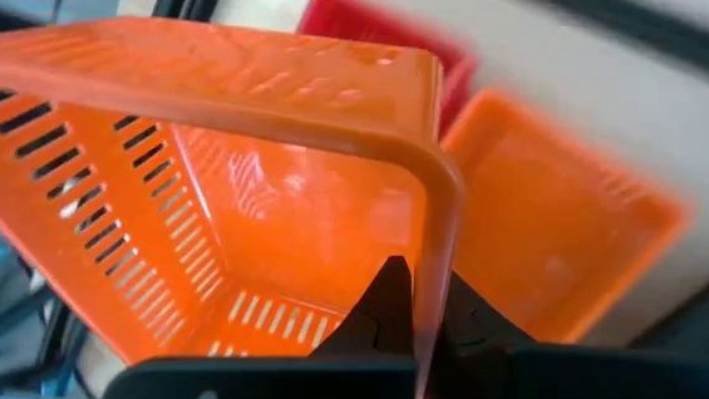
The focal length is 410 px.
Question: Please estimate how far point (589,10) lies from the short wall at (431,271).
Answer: It comes to 0.273m.

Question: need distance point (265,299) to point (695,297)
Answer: I'd say 0.243m.

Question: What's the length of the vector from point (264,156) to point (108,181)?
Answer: approx 0.060m

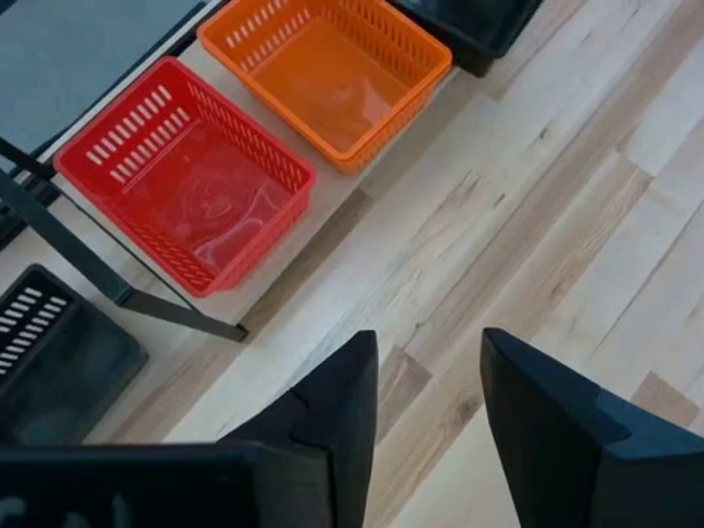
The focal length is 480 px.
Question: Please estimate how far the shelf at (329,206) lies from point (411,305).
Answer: It comes to 0.107m.

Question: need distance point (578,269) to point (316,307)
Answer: I'd say 0.226m.

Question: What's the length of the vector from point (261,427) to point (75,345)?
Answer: approx 0.412m

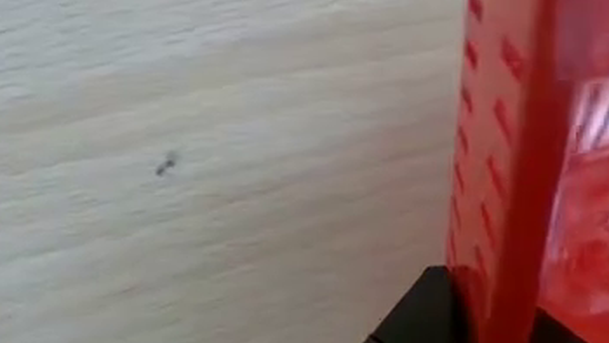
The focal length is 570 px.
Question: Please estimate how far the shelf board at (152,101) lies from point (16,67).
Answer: It comes to 0.030m.

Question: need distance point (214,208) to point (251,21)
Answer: I'd say 0.048m.

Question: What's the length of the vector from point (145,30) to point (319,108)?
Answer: approx 0.046m

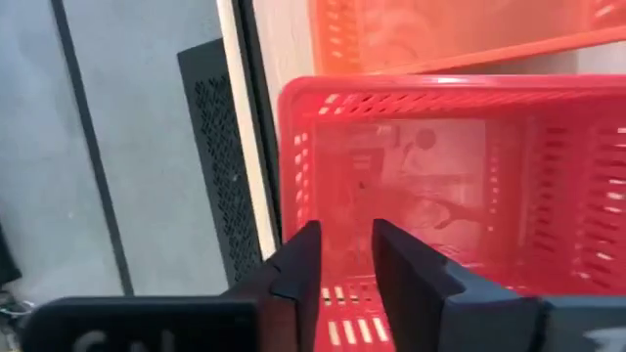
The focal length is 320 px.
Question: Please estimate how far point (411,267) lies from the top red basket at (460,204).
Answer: It comes to 0.144m.

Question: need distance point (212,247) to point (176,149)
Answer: I'd say 0.473m.

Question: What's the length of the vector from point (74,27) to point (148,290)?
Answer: approx 1.345m

